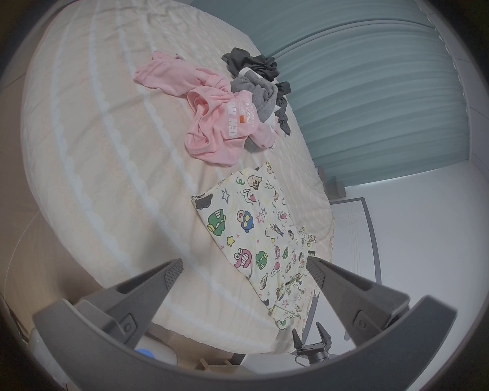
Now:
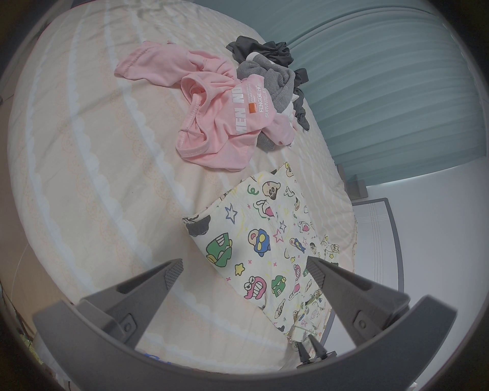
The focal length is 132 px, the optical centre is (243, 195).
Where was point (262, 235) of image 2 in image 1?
[247, 216]
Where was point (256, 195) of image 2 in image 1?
[242, 185]
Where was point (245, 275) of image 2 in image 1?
[235, 246]
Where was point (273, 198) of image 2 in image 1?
[256, 188]
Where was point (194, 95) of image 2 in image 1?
[198, 106]
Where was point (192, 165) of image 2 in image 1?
[197, 160]
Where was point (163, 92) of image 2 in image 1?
[174, 101]
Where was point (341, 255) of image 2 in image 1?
[318, 245]
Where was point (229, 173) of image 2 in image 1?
[222, 168]
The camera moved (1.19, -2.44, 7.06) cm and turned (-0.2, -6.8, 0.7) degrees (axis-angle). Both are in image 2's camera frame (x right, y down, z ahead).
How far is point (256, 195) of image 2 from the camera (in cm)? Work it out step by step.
Same point in image 1: (242, 185)
Lens distortion: small
With the camera's turn undone = (242, 185) rotated by (0.2, 6.8, -0.7) degrees = (258, 184)
Parallax in y = 184 − 195 = -11 px
Pixels from centre = 184 − 195 = -11 px
Depth = (focal length × move down − pixels from centre × move ahead) ÷ parallax = (132 × (-2.44) − (-11) × 7.06) ÷ (-11) = (-322.08 − (-77.66)) ÷ (-11) = -244.42 ÷ (-11) = 22.2 cm
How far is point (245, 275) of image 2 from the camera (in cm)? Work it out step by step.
Same point in image 1: (235, 246)
Lens distortion: too large to triangulate
Estimated depth ≈ 19.8 cm
